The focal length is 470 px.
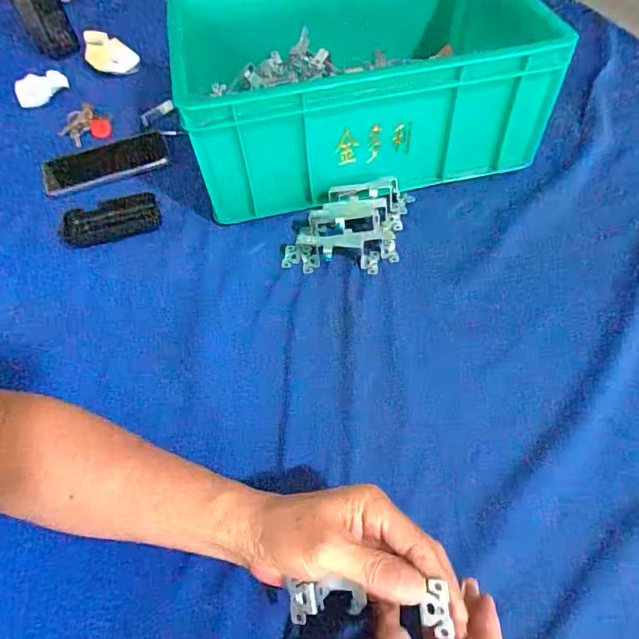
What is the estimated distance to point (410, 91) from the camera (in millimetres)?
493

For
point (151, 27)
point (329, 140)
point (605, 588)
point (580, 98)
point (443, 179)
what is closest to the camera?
point (605, 588)

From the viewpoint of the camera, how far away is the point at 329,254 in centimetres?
50.9

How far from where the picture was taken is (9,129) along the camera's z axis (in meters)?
0.708

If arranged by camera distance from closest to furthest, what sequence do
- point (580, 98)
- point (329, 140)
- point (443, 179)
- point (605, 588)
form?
point (605, 588) → point (329, 140) → point (443, 179) → point (580, 98)

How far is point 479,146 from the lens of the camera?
567 millimetres

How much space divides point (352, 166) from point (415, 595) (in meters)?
0.448

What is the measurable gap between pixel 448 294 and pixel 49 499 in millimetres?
404

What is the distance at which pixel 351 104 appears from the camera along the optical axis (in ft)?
1.620

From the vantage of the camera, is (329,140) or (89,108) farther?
(89,108)

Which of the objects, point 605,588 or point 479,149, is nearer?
point 605,588

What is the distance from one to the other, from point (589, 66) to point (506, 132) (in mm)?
303

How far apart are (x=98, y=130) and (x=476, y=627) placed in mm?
761

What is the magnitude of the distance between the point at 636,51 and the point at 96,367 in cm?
88.9

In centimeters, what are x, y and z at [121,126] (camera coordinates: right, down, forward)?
(-28.9, -27.8, 72.5)

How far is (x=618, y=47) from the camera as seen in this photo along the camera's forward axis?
0.761 metres

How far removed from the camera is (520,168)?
59.1 cm

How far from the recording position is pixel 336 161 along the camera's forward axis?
547 millimetres

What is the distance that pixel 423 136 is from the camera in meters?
0.542

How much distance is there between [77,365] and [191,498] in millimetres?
307

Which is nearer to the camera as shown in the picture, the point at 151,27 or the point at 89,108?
the point at 89,108

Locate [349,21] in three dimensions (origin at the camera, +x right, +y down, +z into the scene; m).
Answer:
(0.041, -0.411, 0.699)

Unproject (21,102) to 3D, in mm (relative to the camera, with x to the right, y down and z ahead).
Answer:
(-453, -327, 760)
